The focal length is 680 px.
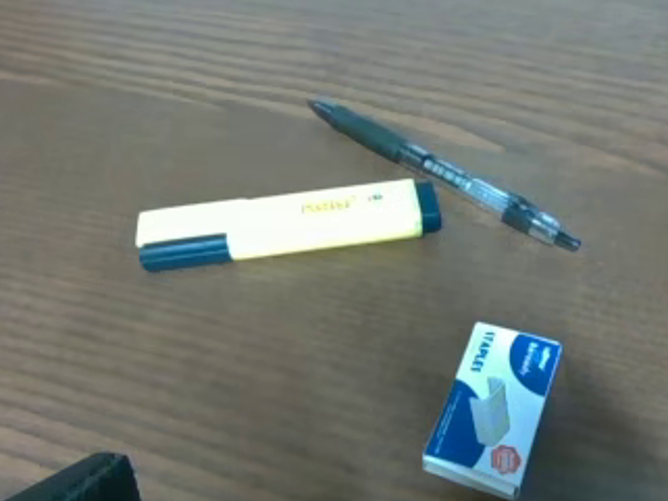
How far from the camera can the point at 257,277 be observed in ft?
0.89

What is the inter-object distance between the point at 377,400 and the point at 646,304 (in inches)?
4.26

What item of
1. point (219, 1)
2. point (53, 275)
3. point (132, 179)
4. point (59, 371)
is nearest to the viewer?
point (59, 371)

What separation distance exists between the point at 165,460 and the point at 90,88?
0.677ft

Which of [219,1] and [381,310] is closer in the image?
[381,310]

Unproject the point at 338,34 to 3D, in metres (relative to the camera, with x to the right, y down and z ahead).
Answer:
(0.004, -0.117, 0.370)

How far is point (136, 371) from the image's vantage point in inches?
9.86

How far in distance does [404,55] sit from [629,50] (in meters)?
0.12

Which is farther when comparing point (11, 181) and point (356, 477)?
point (11, 181)

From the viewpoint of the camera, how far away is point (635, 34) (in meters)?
0.35

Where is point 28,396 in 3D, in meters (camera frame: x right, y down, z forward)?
(-0.102, 0.050, 0.249)

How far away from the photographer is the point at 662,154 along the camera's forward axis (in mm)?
291

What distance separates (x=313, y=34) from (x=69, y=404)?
0.739ft

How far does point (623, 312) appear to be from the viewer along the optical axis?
241 mm

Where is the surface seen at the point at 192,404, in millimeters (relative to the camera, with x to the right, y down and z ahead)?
(-47, 52, 239)

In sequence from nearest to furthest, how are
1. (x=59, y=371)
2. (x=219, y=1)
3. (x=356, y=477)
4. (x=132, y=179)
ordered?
1. (x=356, y=477)
2. (x=59, y=371)
3. (x=132, y=179)
4. (x=219, y=1)

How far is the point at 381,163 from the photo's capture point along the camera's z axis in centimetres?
30.4

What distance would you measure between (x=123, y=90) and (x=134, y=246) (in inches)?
4.10

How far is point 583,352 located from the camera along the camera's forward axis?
0.23 metres

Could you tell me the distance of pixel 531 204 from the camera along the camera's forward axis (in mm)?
272

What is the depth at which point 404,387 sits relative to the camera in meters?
0.23

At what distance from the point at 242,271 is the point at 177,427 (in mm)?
66

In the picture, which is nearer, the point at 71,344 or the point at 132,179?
the point at 71,344
